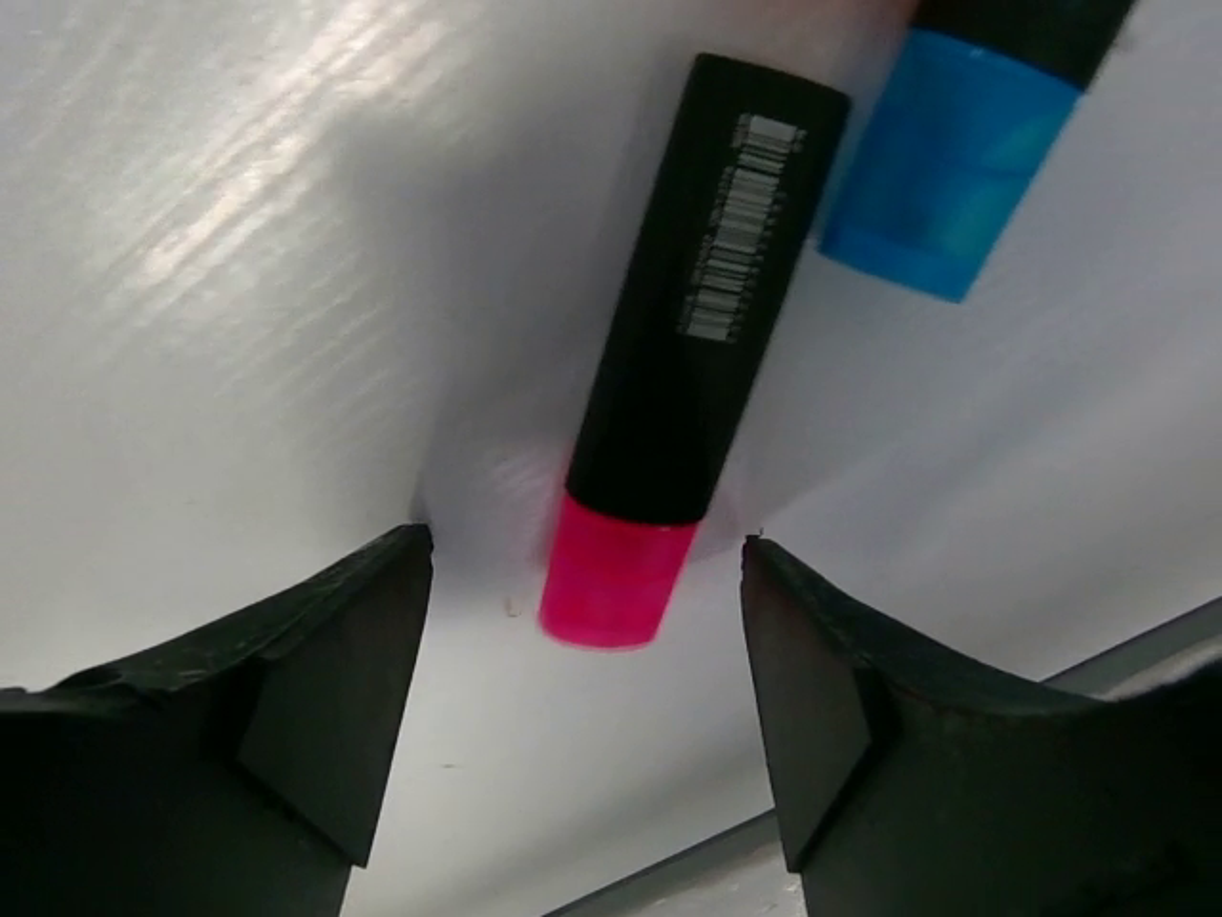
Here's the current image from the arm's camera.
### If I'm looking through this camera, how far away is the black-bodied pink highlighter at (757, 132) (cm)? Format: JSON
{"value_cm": 10.3}

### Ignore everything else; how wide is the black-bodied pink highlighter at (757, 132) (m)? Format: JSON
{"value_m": 0.025}

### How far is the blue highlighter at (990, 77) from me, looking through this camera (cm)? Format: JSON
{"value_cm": 9.7}

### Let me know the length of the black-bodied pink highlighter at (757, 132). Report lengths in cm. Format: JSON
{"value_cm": 10.5}

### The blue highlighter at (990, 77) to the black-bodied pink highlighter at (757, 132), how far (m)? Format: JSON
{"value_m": 0.031}

